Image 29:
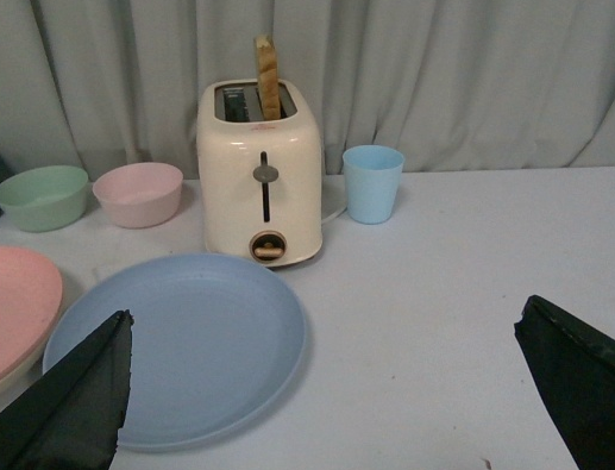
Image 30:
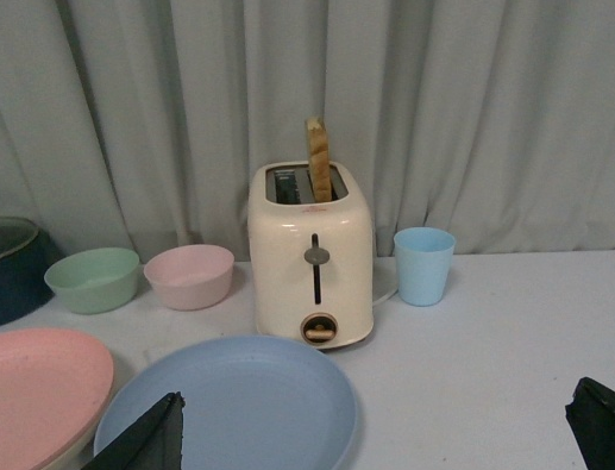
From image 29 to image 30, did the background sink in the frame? Yes
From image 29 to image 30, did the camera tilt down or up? Up
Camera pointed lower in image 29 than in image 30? Yes
